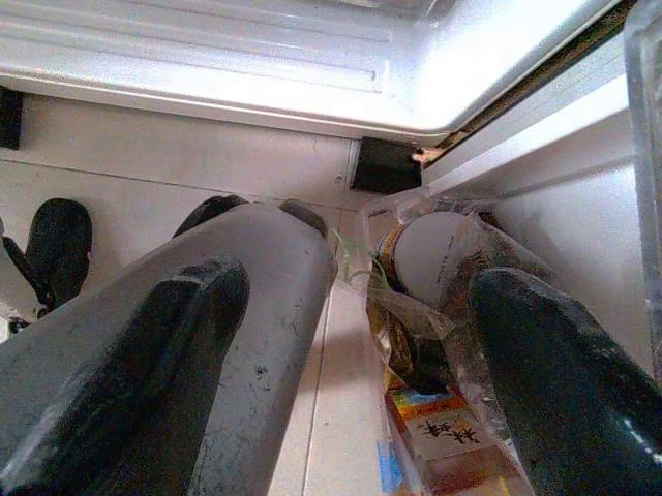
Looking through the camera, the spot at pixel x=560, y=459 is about 2.7 in away.
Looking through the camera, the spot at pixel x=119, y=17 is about 16.3 in away.
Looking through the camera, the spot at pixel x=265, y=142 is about 22.6 in away.
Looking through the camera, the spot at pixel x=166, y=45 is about 16.9 in away.
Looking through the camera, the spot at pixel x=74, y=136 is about 22.5 in away.
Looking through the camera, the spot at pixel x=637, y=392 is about 2.3 in away.
